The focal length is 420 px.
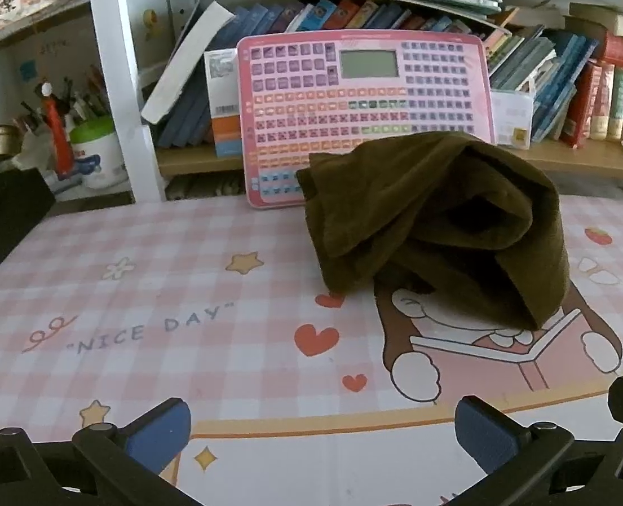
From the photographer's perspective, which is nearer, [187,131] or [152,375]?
[152,375]

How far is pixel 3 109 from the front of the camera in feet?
2.140

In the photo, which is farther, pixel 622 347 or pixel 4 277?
pixel 4 277

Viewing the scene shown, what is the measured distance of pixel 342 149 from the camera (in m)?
0.477

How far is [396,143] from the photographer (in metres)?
0.324

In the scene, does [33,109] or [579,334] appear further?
[33,109]

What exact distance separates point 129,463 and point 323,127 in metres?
0.444

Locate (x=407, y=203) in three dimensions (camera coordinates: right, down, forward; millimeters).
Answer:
(64, -34, 282)

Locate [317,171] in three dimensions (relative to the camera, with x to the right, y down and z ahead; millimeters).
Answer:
(5, -73, 375)

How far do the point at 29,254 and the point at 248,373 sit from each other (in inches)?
14.55

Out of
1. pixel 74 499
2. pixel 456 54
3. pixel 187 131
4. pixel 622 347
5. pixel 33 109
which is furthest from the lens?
pixel 33 109

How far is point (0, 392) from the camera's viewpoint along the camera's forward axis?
272 millimetres

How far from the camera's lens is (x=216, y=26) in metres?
0.432

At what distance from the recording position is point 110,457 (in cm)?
7.4

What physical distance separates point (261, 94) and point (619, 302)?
17.08 inches

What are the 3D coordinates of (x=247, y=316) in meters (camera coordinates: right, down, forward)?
(-0.051, 0.051, 0.336)

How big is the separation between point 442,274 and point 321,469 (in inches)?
6.67

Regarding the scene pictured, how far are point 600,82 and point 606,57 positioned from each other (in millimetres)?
59

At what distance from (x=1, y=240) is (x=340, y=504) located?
1.694ft

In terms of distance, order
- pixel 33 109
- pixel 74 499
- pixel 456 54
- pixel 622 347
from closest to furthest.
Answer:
1. pixel 74 499
2. pixel 622 347
3. pixel 456 54
4. pixel 33 109

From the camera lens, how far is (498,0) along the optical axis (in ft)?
1.309

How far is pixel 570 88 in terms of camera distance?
1.643 ft

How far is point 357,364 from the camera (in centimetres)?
28.7
